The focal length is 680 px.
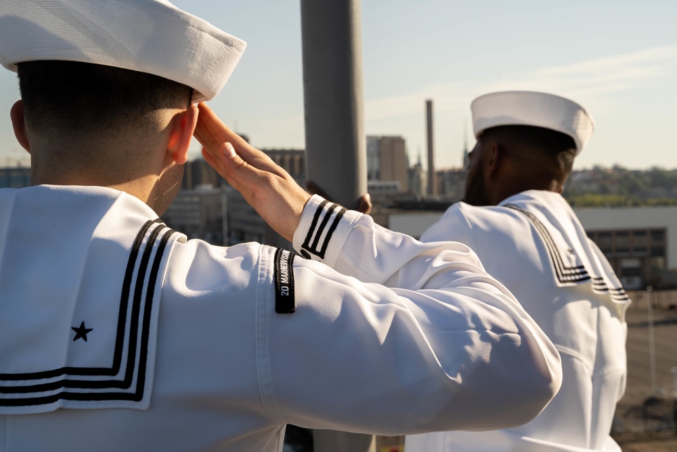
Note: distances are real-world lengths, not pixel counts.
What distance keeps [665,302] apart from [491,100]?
60171mm

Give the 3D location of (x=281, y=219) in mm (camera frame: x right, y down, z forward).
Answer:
(-160, -17, 1912)

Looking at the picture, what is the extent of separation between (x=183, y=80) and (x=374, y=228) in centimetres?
67

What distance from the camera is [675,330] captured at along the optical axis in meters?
51.2

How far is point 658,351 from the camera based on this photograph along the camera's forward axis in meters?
46.8

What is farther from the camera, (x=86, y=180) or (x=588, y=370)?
(x=588, y=370)

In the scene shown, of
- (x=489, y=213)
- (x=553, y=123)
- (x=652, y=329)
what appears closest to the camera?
(x=489, y=213)

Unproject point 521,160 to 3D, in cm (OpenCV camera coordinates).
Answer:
(88, -31, 328)

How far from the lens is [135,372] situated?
3.92 feet

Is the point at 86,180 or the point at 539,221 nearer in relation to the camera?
the point at 86,180

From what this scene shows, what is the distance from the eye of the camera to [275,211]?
189 cm

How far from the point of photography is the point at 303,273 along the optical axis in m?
1.33

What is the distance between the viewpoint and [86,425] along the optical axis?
3.90ft

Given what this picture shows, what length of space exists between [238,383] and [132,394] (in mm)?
184

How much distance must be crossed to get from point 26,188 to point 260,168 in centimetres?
65

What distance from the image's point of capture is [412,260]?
1.66 metres

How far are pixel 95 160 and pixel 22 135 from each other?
0.26 meters

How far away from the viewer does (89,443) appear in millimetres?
1185

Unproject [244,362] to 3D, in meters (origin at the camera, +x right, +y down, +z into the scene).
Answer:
(-0.17, 0.25, 1.22)

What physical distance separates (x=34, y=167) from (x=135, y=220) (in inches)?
10.3

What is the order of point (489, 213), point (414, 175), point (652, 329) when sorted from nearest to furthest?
1. point (489, 213)
2. point (652, 329)
3. point (414, 175)

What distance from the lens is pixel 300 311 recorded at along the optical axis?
49.5 inches
